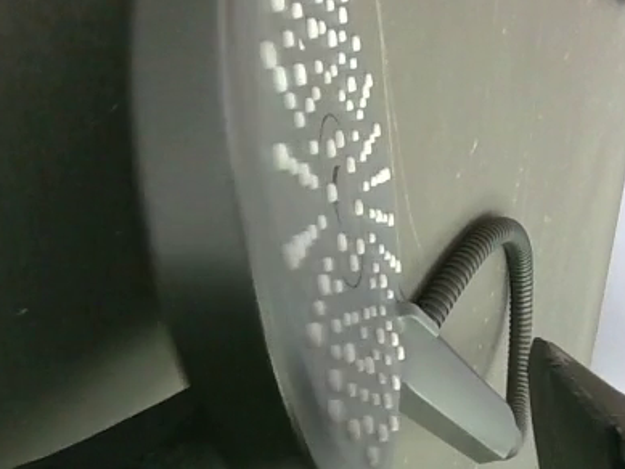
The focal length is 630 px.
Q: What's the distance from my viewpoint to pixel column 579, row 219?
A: 50.4 cm.
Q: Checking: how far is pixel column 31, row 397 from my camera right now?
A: 12.1 cm.
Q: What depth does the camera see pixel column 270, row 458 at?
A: 9.3 cm.
